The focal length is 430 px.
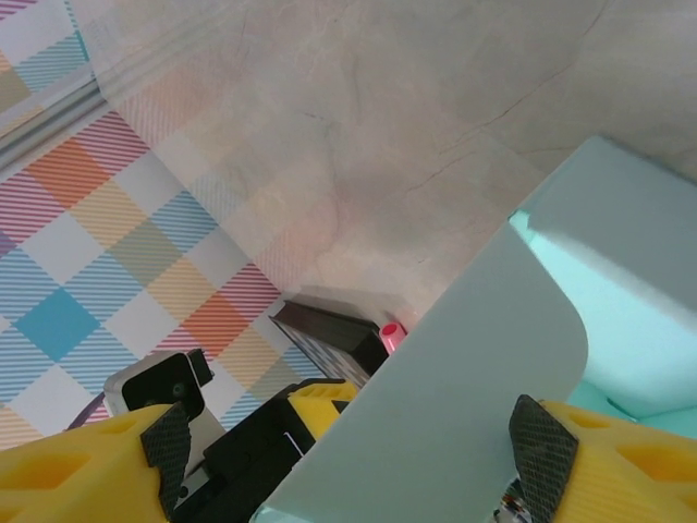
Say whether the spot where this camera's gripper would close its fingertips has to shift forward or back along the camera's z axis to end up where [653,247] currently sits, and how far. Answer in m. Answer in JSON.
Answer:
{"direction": "forward", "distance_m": 0.020}

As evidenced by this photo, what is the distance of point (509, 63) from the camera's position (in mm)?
138

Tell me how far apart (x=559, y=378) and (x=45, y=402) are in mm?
791

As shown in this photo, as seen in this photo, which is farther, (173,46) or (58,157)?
(58,157)

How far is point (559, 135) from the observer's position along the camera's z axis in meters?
0.143

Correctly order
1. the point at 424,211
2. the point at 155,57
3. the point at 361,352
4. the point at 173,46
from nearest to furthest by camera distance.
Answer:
1. the point at 424,211
2. the point at 173,46
3. the point at 155,57
4. the point at 361,352

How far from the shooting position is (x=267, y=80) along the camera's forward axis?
258mm

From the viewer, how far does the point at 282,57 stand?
229mm

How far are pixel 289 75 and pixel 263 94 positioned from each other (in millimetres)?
45

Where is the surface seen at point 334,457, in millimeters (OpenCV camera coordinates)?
(-2, 46, 100)

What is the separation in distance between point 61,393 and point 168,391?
579 mm

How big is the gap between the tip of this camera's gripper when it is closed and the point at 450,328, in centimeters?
3.7

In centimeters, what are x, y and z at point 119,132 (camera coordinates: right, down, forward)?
(-38.2, -22.3, 72.4)

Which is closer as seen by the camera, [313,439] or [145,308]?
[313,439]

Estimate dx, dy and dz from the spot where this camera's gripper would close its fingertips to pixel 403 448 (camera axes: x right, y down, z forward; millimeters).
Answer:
(13, 9, 9)

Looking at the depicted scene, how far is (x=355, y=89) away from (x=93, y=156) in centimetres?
66.5

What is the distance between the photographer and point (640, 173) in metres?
0.123

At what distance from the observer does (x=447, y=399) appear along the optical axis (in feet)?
0.346

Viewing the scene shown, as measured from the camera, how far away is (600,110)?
0.127 meters

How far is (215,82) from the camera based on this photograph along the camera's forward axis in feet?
1.038

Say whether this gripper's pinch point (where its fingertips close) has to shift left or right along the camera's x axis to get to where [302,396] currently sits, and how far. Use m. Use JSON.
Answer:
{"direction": "left", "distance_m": 0.027}

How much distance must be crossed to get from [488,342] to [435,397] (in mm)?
20

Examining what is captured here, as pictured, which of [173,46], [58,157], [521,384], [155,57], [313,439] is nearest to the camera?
[521,384]

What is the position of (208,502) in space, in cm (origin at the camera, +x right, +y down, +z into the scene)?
(-7.5, 13.4, 23.7)

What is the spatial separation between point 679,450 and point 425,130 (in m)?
0.152

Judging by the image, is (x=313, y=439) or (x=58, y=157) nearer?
(x=313, y=439)

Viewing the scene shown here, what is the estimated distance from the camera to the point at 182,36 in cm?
30.0
